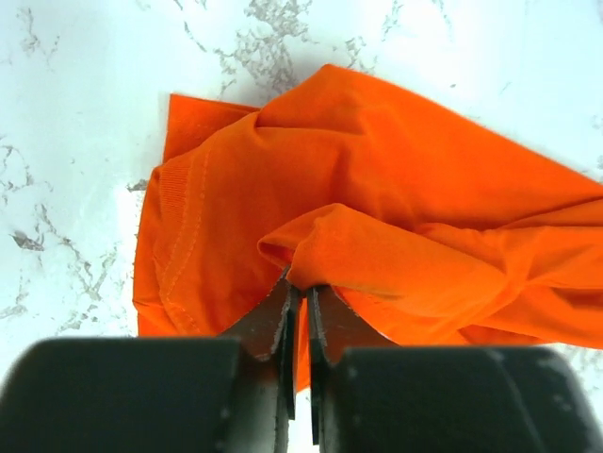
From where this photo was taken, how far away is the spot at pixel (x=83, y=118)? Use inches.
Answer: That's 7 inches.
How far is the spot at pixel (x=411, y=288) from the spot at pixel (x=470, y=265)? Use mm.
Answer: Looks like 48 millimeters.
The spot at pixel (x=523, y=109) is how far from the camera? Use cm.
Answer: 25 centimeters or so.
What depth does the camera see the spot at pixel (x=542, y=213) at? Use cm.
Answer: The camera is 26 centimeters from the spot at pixel (x=542, y=213).
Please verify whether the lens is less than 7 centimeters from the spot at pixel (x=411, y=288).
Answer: nope
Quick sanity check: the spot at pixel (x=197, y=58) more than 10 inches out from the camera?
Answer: nope
